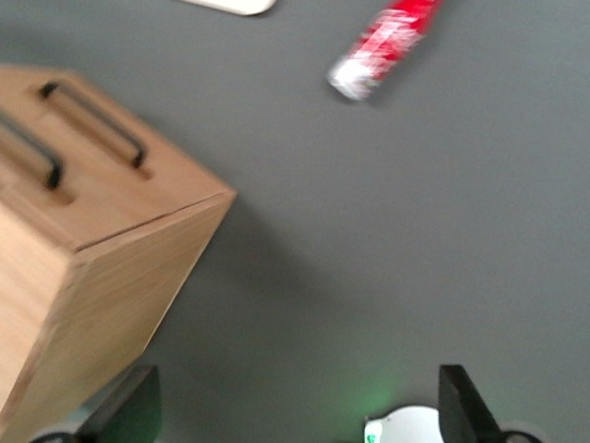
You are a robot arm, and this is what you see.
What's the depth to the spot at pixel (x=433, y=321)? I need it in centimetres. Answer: Estimated at 69.9 cm.
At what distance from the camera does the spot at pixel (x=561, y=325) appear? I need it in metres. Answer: It's 0.643 m away.
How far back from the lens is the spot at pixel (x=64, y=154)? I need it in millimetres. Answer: Close to 564 mm.
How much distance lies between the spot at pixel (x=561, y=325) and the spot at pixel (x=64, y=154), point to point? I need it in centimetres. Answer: Best guess: 68.4 cm.
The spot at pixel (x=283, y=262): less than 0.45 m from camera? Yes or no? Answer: no
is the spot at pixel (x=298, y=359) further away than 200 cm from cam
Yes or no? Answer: no
